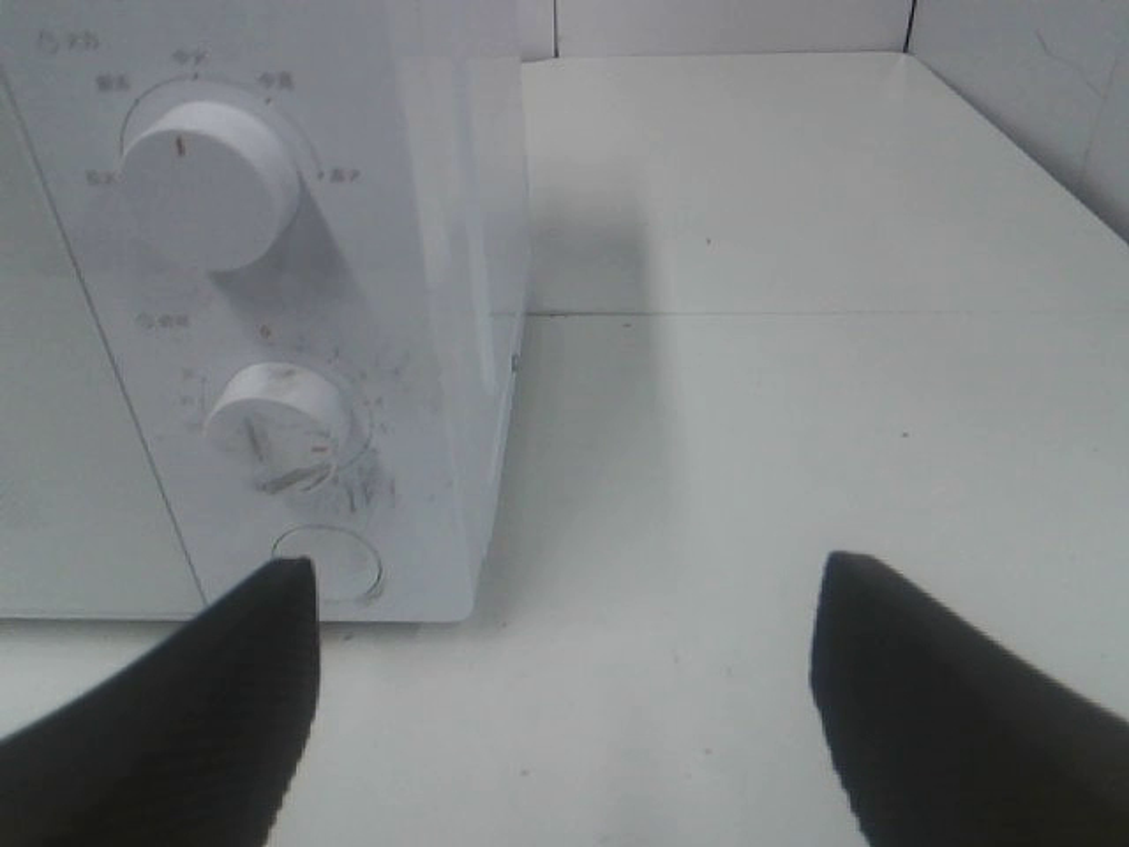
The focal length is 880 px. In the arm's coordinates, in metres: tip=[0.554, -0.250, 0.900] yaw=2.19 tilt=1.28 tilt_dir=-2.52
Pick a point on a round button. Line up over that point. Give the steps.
Round button: pixel (209, 177)
Spot straight below the gripper: below the image
Offset right in the image ~ -0.080 m
Offset up in the image ~ 0.116 m
Image right, in the arm's axes = (cos(yaw), sin(yaw)) = (cos(2.19), sin(2.19)) = (-0.580, 0.814)
Image up, in the arm's axes = (-sin(yaw), cos(yaw)) = (-0.814, -0.580)
Move = offset right * image right + offset up * image up = -0.080 * (-0.580, 0.814) + 0.116 * (-0.814, -0.580) = (-0.048, -0.132) m
New position = tip + move = (0.554, -0.250) + (-0.048, -0.132) = (0.506, -0.382) m
Distance to move = sqrt((-0.048)**2 + (-0.132)**2) = 0.140 m
Lined up before the move (within 0.02 m)? 0.140 >= 0.02, so no
